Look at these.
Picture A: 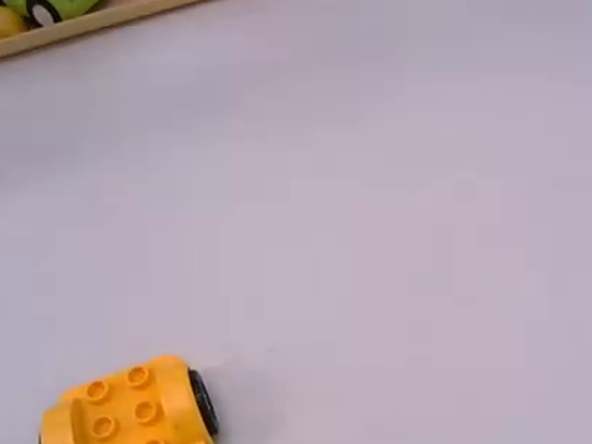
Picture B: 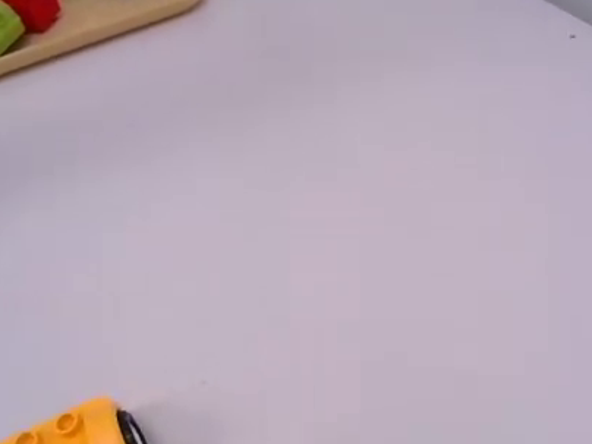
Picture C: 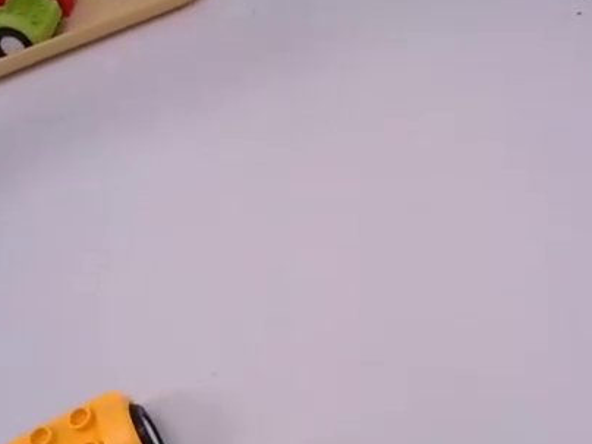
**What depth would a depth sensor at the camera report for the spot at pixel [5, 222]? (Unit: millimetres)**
337

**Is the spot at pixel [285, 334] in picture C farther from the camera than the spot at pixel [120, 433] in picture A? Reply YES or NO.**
YES

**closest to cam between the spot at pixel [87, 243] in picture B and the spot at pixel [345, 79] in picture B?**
spot at pixel [87, 243] in picture B

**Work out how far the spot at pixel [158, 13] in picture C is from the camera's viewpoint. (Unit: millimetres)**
474

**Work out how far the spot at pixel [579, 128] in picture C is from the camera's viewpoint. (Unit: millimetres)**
320

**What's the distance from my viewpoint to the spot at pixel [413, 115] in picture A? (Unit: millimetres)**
348

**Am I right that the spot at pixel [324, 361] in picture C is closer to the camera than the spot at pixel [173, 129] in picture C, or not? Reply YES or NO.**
YES

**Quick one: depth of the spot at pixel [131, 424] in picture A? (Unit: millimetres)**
207

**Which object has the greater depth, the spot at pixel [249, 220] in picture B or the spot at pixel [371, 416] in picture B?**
spot at pixel [249, 220] in picture B

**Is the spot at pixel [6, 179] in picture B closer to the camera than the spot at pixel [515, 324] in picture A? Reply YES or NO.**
NO

